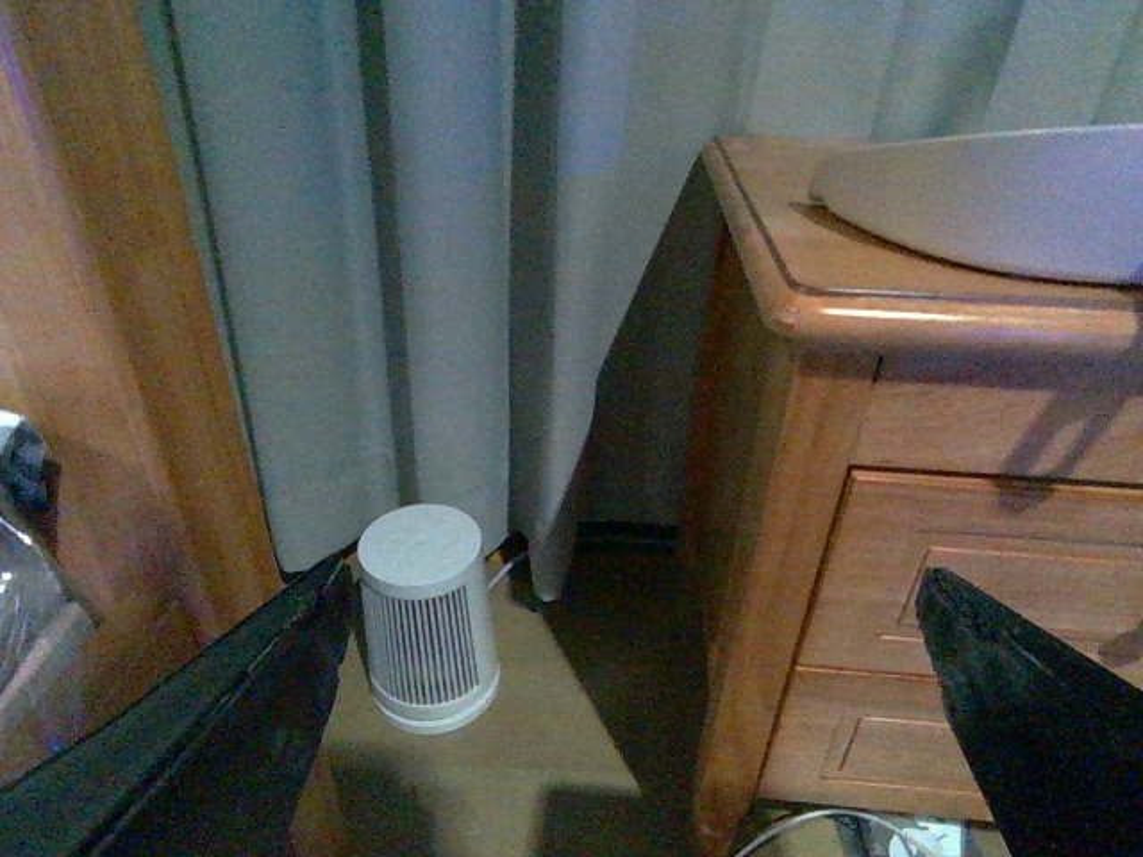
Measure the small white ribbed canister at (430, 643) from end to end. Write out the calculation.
Real span ~ 23.1 cm
Endpoints: (411, 505), (442, 730)
Span in the image = sqrt((442 - 411)**2 + (730 - 505)**2) = 227 px
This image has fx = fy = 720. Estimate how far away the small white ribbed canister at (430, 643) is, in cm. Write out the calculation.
Distance = focal length * real span / span in the image = 720 * 23.1 / 227 = 73.3 cm
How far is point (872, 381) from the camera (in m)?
0.347
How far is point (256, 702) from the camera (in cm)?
7.4
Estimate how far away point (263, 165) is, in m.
0.593
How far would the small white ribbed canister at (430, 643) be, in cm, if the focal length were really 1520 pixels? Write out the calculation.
Distance = focal length * real span / span in the image = 1520 * 23.1 / 227 = 154.7 cm
